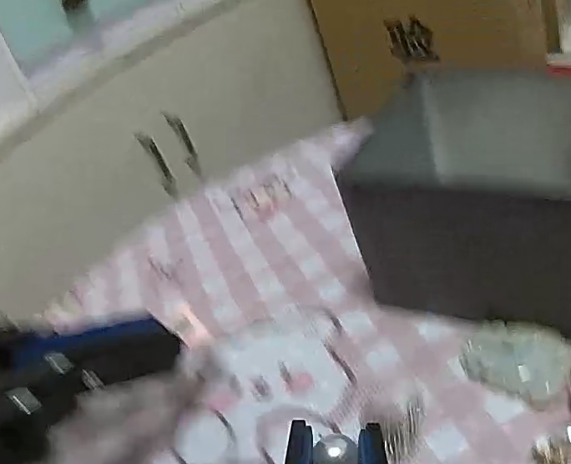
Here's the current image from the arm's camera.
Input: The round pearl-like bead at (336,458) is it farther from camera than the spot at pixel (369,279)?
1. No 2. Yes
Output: 1
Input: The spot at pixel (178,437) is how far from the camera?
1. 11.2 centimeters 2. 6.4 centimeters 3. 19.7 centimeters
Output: 3
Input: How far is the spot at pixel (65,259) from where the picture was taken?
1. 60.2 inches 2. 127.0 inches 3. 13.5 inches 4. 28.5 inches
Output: 4
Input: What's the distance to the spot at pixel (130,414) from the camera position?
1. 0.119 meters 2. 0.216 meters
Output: 2
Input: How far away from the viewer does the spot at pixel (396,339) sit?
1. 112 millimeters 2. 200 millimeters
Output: 2
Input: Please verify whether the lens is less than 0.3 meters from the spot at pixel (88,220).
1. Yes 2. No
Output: 2
